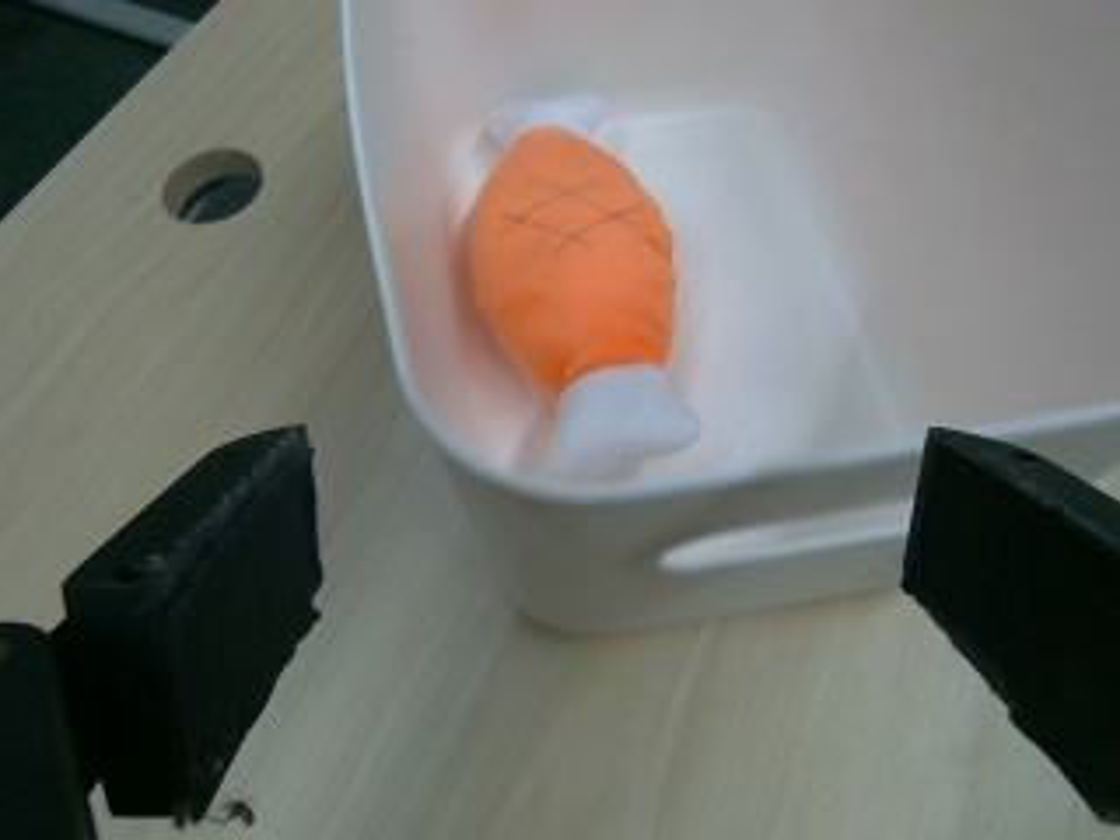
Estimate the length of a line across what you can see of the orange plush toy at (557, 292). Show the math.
Physical size ≈ 7.3 cm
Opposite edges: (474, 304), (672, 277)
Apparent size = sqrt((672 - 474)^2 + (304 - 277)^2) = 200 px
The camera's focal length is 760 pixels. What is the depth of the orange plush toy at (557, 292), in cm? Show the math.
Distance from the camera = focal length * physical size / apparent size = 760 * 7.3 / 200 = 27.7 cm
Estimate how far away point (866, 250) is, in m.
0.312
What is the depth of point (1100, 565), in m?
0.070
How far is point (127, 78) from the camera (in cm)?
136.2
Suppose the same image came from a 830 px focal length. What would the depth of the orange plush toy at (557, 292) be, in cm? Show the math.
Distance from the camera = focal length * physical size / apparent size = 830 * 7.3 / 200 = 30.3 cm
